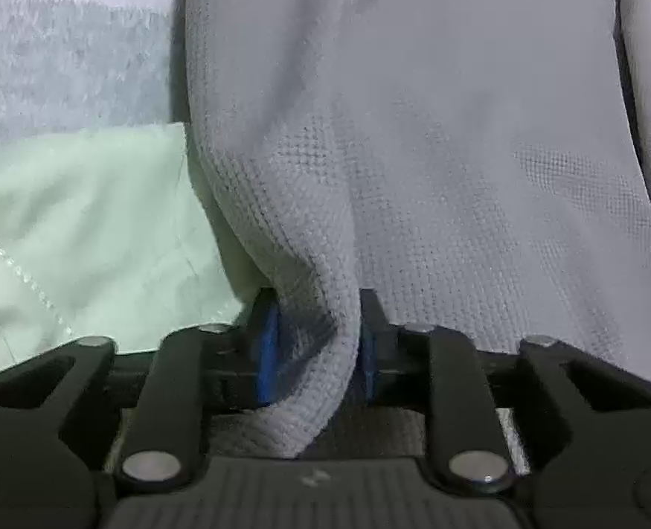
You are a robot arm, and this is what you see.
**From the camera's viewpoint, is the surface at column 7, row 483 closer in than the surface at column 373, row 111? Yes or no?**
Yes.

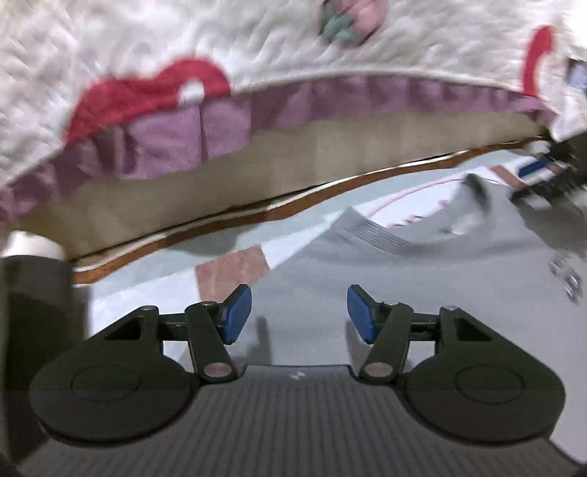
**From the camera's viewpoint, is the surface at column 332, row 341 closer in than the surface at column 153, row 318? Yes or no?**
No.

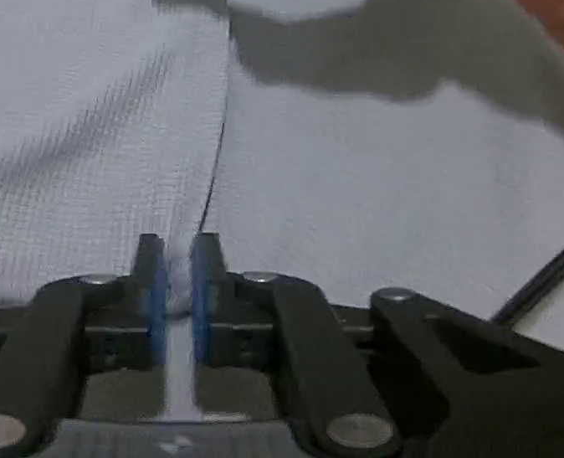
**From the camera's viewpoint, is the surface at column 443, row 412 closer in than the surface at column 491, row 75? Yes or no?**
Yes.

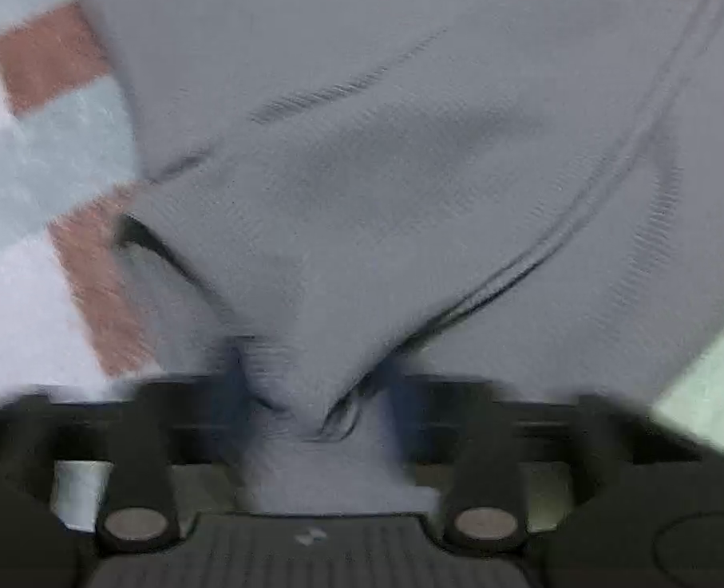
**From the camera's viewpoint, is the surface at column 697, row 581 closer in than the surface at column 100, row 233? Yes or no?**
Yes.

